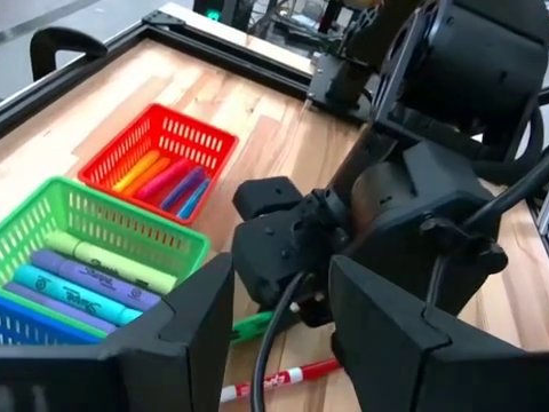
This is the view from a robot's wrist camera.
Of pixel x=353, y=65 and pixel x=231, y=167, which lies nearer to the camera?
Pixel x=231, y=167 is closest.
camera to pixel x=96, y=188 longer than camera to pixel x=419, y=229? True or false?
True
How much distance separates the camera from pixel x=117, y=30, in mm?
2266mm from the camera.
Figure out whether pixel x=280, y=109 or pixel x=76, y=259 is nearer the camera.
Pixel x=76, y=259.
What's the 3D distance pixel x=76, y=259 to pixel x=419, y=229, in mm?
286mm or so.
